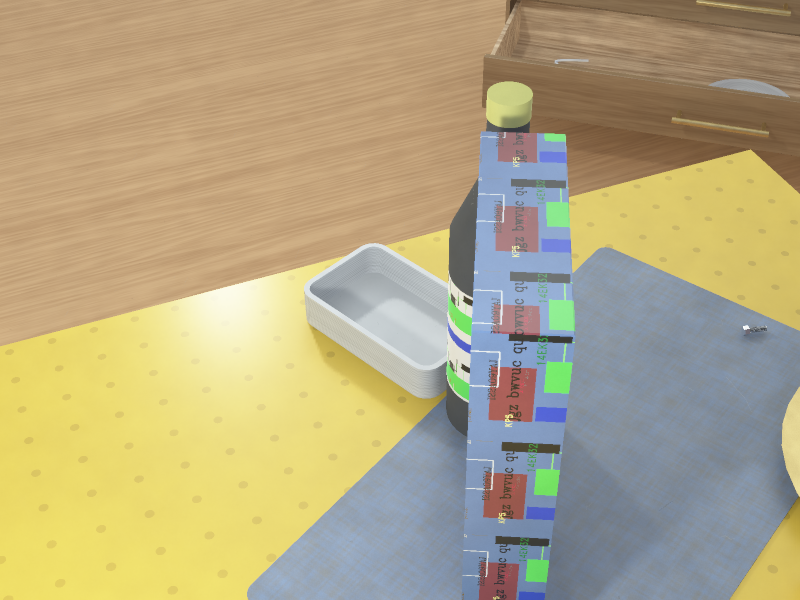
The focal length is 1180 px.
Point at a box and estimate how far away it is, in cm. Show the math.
Pixel: (517, 364)
Endpoints: (470, 365), (571, 369)
Apparent span = sqrt((571 - 470)^2 + (369 - 365)^2) = 101 px
Real span: about 5.3 cm
Depth = focal length * real span / apparent span = 1180 * 5.3 / 101 = 61.9 cm
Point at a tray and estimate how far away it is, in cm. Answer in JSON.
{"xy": [385, 316], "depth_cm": 105.3}
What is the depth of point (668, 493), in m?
0.90
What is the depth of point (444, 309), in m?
1.05
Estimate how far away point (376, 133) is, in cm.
239.8
